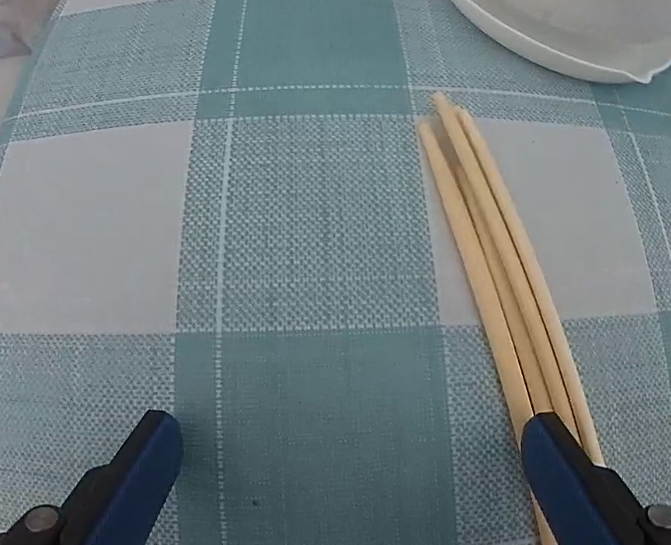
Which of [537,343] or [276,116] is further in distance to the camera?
[276,116]

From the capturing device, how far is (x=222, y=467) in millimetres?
112

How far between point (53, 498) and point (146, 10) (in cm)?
18.2

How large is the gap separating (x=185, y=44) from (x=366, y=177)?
0.292 feet

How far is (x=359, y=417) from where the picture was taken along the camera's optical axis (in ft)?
0.385

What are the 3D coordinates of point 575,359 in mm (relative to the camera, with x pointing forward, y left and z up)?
(123, -68, -24)

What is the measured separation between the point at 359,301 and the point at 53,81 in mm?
146

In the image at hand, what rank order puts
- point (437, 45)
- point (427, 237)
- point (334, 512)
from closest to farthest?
1. point (334, 512)
2. point (427, 237)
3. point (437, 45)

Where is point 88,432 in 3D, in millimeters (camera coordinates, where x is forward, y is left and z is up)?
(113, 68, -43)

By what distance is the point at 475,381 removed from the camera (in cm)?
12.1

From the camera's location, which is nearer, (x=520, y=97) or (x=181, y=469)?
(x=181, y=469)

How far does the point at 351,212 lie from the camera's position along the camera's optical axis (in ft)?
0.449

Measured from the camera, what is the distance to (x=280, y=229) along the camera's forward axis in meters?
0.134

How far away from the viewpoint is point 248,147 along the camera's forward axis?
0.143m

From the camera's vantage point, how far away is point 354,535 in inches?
4.20

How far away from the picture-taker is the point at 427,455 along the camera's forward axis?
11.4 centimetres

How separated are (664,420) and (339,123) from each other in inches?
5.47

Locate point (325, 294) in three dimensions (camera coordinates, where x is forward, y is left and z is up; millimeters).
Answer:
(128, 3, -6)

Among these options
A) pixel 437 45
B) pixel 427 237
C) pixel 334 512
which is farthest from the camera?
pixel 437 45

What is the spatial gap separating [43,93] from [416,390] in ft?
0.559

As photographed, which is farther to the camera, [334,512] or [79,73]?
[79,73]

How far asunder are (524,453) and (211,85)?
0.487ft

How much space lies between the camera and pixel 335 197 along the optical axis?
5.45 inches
